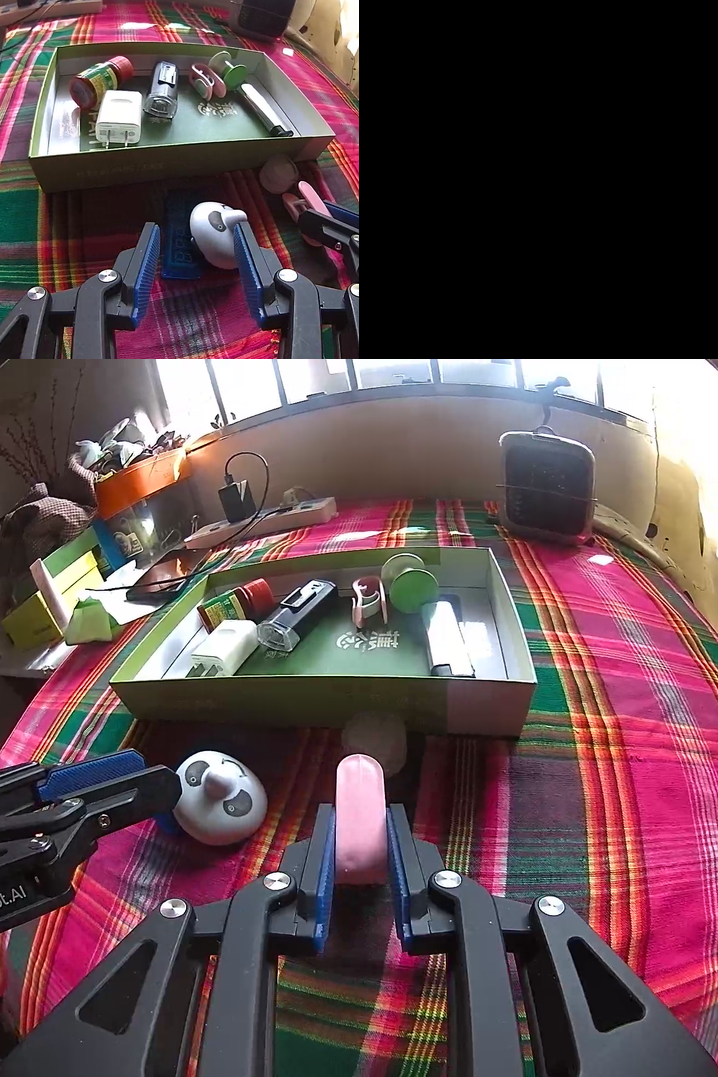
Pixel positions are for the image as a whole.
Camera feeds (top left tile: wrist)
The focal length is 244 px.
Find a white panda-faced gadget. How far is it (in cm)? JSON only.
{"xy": [215, 234], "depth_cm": 12.4}
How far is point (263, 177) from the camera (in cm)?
18.3
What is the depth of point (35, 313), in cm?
5.4
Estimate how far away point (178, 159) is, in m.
0.151
